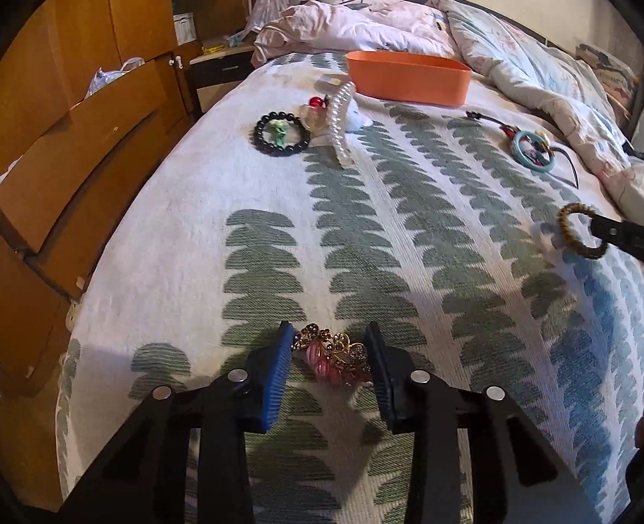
The distance separating the spot at <203, 324> and the bed at pixel <165, 242> is roughly 7.7 cm.
Of the bed at pixel <165, 242> and the spot at <505, 145>, the camera is closer to the bed at pixel <165, 242>.
Compared with the spot at <203, 324>, the spot at <481, 215> is farther from the lens by 4.7 cm.
The Euclidean distance from the spot at <410, 205> to the spot at <359, 366> measures 12.7 cm.
